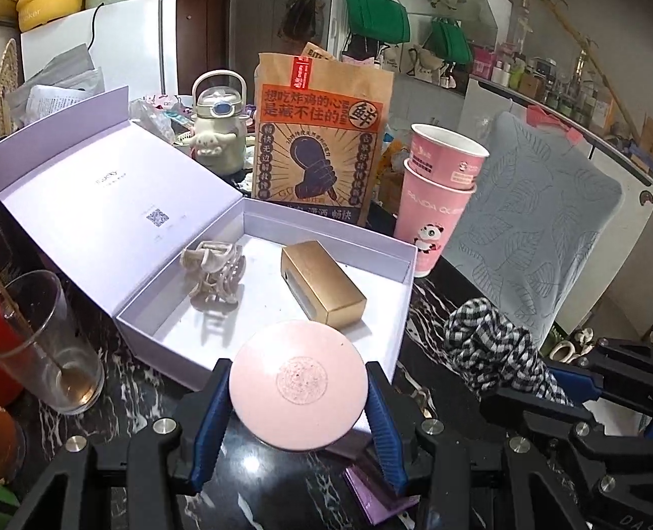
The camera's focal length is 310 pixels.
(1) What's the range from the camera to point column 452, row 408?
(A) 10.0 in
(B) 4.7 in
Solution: A
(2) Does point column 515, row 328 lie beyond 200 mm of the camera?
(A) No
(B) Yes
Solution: A
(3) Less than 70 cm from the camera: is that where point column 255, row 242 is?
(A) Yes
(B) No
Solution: A
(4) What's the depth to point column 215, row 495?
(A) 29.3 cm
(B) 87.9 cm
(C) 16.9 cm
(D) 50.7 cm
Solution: C
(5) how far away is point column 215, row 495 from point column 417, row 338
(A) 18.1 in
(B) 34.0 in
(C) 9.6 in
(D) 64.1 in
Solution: C
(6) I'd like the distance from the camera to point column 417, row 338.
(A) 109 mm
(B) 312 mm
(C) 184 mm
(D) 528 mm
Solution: B
